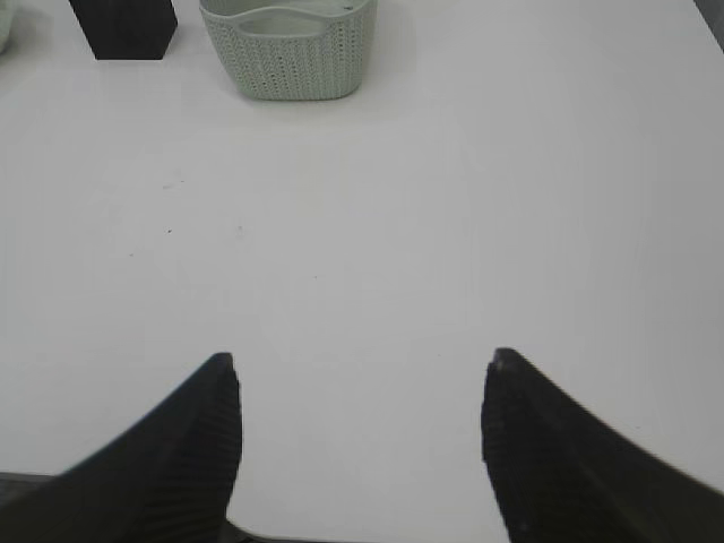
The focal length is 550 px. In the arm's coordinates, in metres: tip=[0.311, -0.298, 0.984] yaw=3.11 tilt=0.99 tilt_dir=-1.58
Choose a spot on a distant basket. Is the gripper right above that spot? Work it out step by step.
Distant basket: pixel (290, 46)
Spot straight below the gripper: (363, 512)
Offset right in the image ≈ -0.057 m
Offset up in the image ≈ 0.356 m
Image right, in the arm's axes = (cos(yaw), sin(yaw)) = (cos(3.11), sin(3.11)) = (-1.000, 0.032)
Image up, in the arm's axes = (-sin(yaw), cos(yaw)) = (-0.032, -1.000)
Move = offset right · image right + offset up · image up = -0.057 · (-1.000, 0.032) + 0.356 · (-0.032, -1.000) = (0.046, -0.358) m
Target = tip + move = (0.311, -0.298) + (0.046, -0.358) = (0.357, -0.656) m
Length of the move = √(0.046² + (-0.358)²) = 0.361 m
Lined up (within 0.02 m)? 0.361 ≥ 0.02, so no
